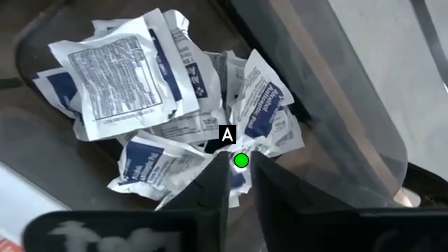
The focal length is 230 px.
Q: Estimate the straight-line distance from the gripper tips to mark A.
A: 3.6 centimeters.
